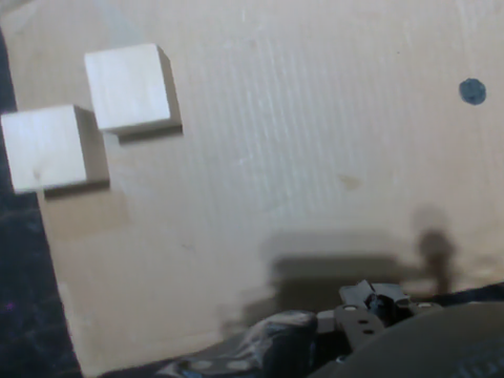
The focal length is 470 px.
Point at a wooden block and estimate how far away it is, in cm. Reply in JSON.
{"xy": [132, 92], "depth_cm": 31.7}
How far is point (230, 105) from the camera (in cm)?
37.2
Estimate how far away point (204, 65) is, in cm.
37.1
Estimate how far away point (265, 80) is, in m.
0.374
